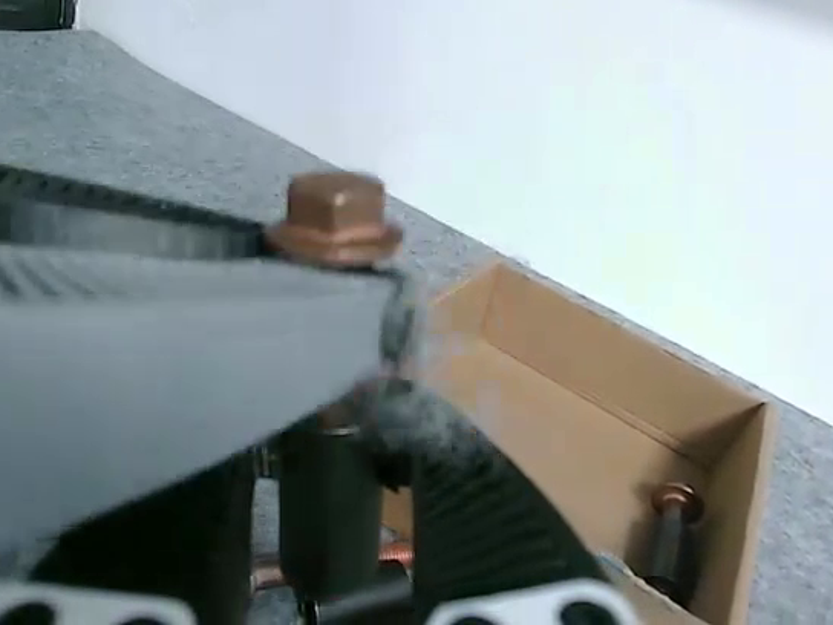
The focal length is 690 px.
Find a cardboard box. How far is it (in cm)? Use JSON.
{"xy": [601, 409], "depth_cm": 36.4}
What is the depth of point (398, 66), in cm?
51.4
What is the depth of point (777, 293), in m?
0.414
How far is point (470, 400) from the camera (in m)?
0.343
